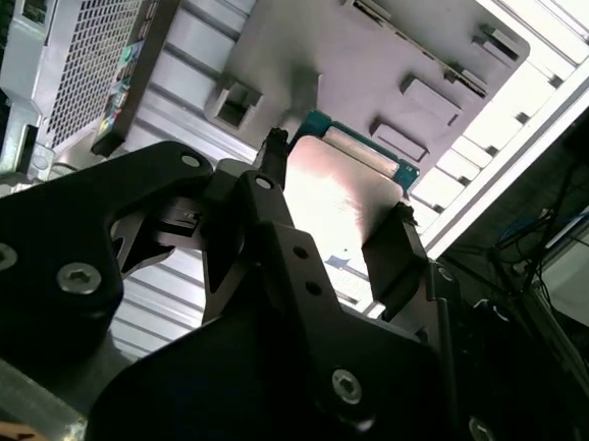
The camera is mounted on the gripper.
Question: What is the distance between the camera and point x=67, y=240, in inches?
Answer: It's 2.7 inches away.

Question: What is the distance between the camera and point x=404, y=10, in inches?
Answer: It's 12.8 inches away.

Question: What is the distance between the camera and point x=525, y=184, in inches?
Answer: It's 51.7 inches away.

